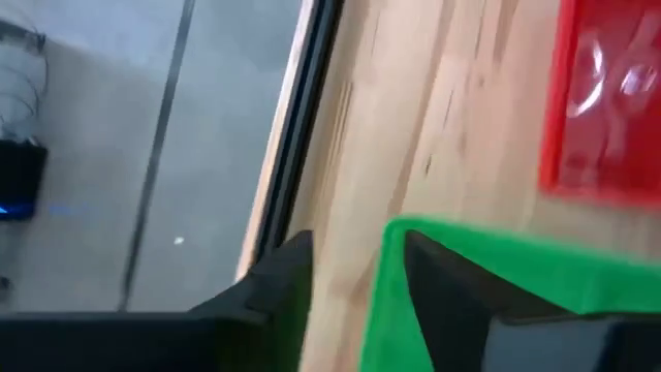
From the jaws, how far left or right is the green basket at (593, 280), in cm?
right 15cm
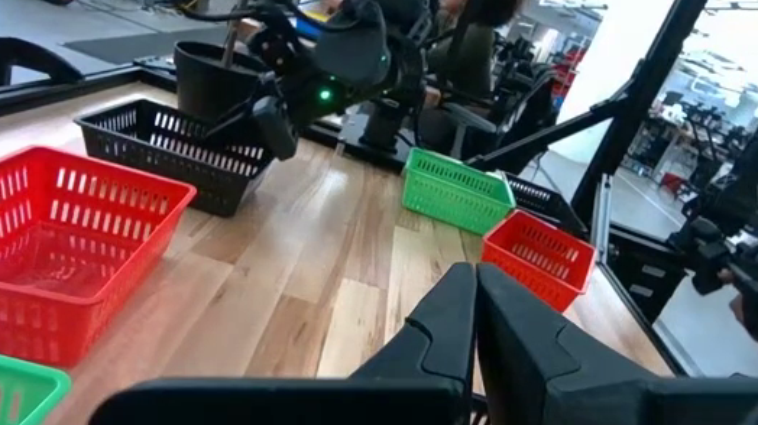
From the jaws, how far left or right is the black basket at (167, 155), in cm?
left 27cm
